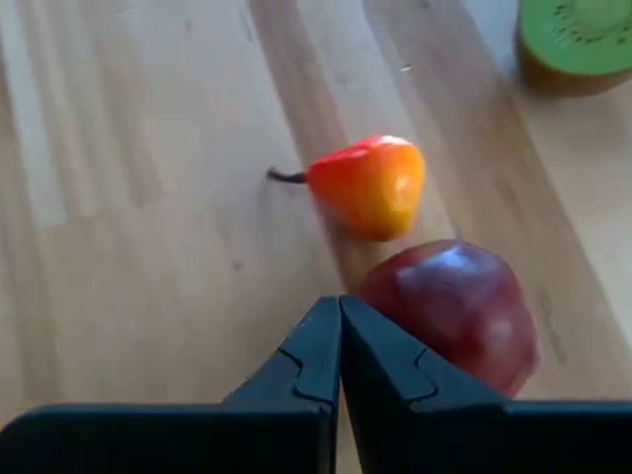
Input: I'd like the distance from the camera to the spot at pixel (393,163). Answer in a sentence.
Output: It's roughly 12.7 cm from the lens.
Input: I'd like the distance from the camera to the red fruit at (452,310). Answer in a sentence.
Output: It's roughly 10.9 cm from the lens.
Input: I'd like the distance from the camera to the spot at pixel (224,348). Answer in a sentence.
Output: It's roughly 12.7 cm from the lens.
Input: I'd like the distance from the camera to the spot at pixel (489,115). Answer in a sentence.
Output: It's roughly 16.3 cm from the lens.
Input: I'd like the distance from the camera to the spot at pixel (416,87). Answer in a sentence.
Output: It's roughly 16.2 cm from the lens.
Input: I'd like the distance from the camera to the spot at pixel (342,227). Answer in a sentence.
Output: It's roughly 14.3 cm from the lens.
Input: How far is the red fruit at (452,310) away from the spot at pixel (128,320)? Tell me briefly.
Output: Close to 9.2 cm.
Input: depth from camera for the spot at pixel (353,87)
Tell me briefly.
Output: 15.7 cm.
